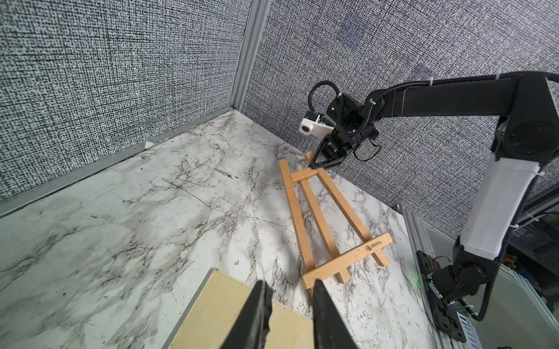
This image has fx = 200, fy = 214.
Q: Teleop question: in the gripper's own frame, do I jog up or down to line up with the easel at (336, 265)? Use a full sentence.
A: In the tool frame, pointing straight at the easel at (336, 265) requires the gripper to move down.
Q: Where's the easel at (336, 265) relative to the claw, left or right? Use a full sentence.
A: With respect to the fingers, the easel at (336, 265) is located on the right.
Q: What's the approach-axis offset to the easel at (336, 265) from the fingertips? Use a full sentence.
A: Only counting the approach direction, the easel at (336, 265) is forward of the fingertip plane by 169 millimetres.
